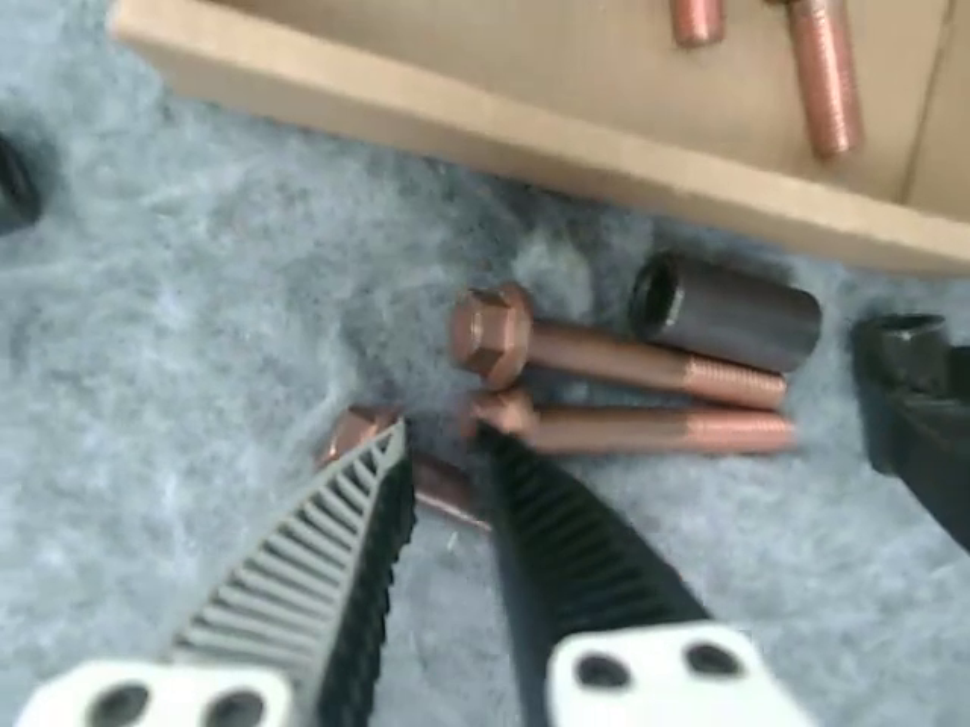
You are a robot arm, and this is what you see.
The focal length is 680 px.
Which way must the camera pan, right or left, for the dark cylindrical metal sleeve located at (x=699, y=306) to arrive at the middle of the frame?
=> right
The copper-coloured bolt located at (x=699, y=31) lands on which side, right or left, if the image is flipped top-to-bottom?
=> right
For a loop over y counting up from 0 in top-left-origin pixel coordinates, which is reached first, the dark cylindrical metal sleeve located at (x=699, y=306) or the copper-coloured bolt located at (x=699, y=31)?
=> the copper-coloured bolt
